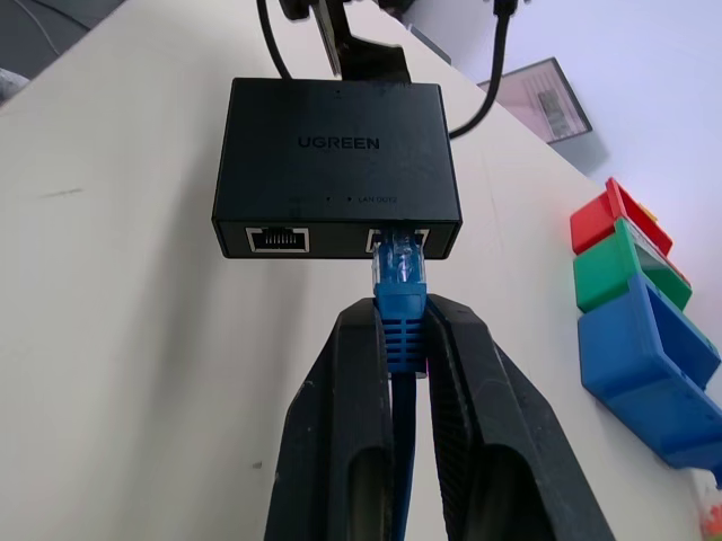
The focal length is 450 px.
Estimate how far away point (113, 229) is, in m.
0.223
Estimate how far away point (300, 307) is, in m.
0.264
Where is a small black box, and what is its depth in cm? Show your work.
Position in the image: (332, 162)
Edges: (220, 168), (453, 169)
Size in pixels = √((453 - 220)² + (169 - 168)²) = 233 px
True size ≈ 6.3 cm
Depth = focal length · true size / size in pixels = 450 · 6.3 / 233 = 12.2 cm
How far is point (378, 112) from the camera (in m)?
0.134
